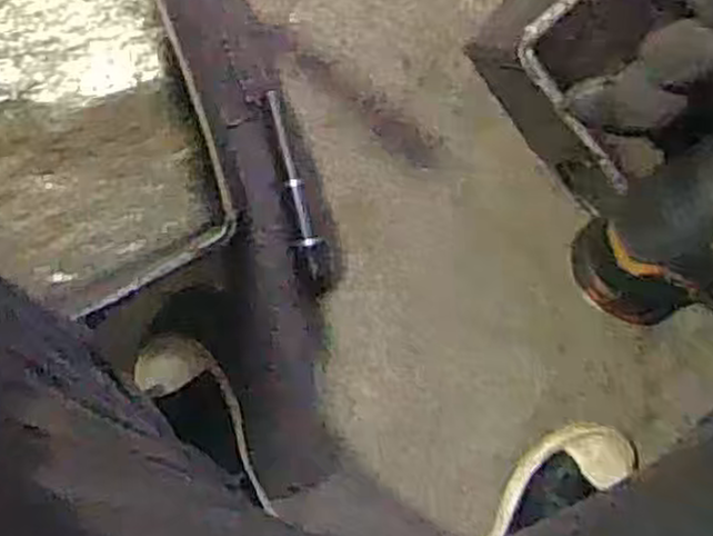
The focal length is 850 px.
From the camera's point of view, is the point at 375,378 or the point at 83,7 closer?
the point at 83,7

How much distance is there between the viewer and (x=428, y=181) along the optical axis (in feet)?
2.81

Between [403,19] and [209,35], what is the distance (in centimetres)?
18.8

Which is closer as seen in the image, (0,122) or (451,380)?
(0,122)

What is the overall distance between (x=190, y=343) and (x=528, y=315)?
0.34 meters

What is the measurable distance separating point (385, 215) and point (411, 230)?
0.03 m

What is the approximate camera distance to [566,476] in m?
0.88

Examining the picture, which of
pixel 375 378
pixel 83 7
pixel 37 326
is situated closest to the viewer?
pixel 37 326

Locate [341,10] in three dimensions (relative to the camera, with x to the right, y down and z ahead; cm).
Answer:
(-1.4, -24.8, 81.3)

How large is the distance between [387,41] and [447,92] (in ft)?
0.25

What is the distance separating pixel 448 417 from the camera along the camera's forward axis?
0.91 meters

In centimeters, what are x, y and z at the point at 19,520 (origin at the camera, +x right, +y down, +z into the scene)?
(-18.7, 14.1, 46.3)

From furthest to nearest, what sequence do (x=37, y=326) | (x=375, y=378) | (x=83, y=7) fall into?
(x=375, y=378)
(x=83, y=7)
(x=37, y=326)

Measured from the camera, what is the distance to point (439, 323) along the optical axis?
0.89m

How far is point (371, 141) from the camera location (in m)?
0.84

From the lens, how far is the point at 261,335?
877mm

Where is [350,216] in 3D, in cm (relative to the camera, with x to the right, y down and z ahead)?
(-0.8, -5.2, 85.6)

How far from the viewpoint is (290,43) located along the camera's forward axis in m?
0.81

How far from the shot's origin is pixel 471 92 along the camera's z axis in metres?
0.83

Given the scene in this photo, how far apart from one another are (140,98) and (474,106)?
32.4 centimetres

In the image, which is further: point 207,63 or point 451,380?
point 451,380

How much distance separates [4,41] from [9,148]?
10.8 centimetres

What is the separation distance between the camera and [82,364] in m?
0.51
